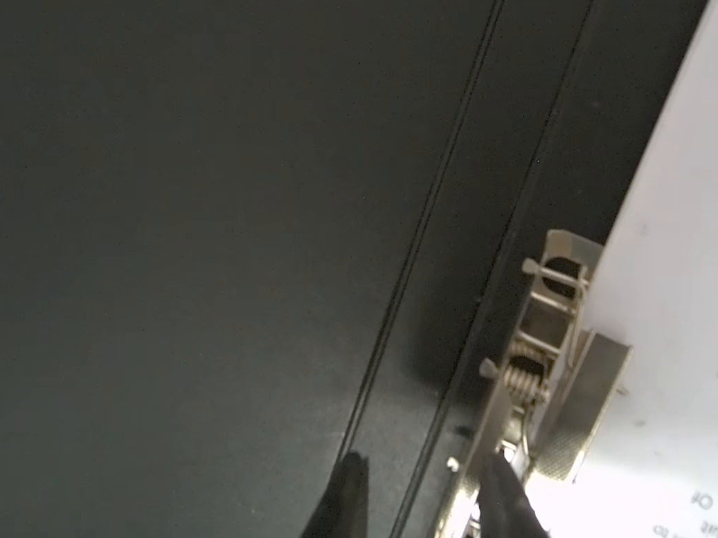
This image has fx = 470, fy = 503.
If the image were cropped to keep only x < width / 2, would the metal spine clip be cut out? Yes.
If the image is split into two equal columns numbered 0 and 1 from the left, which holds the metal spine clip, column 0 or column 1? Column 1.
